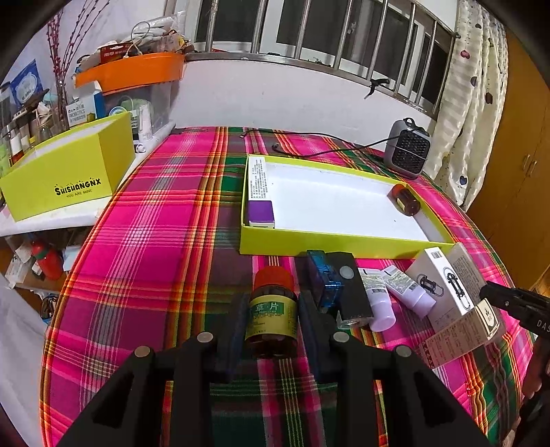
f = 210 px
The z-distance from the camera to pixel (x=270, y=241) is one hundred eighty-one millimetres.
Checking pixel (x=415, y=172) against pixel (x=210, y=205), the one with less depth is pixel (x=210, y=205).
As for pixel (x=399, y=352) and pixel (x=438, y=200), the farther away is pixel (x=438, y=200).
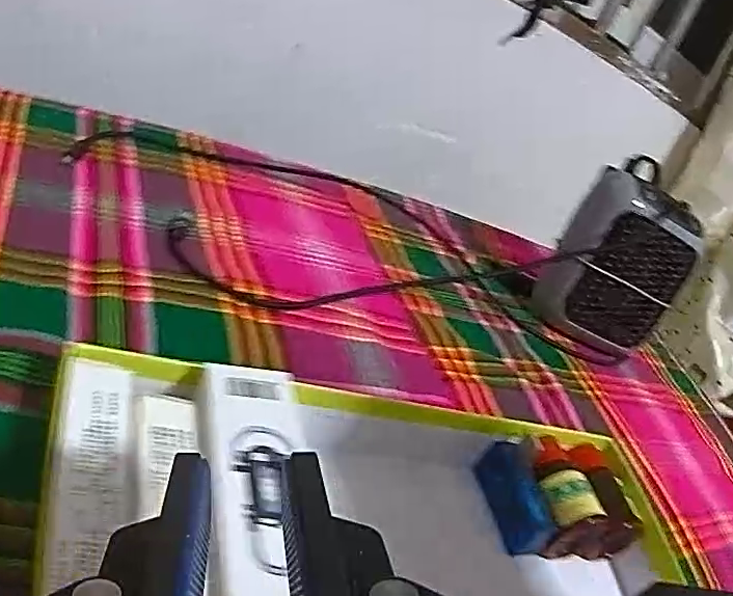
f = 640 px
The z-distance from the camera to pixel (x=442, y=211) is five hundred seventy-two millimetres.
Checking pixel (x=426, y=490) against pixel (x=628, y=399), the one with less depth is pixel (x=426, y=490).
As for pixel (x=440, y=433) and pixel (x=211, y=120), the farther away is pixel (x=211, y=120).
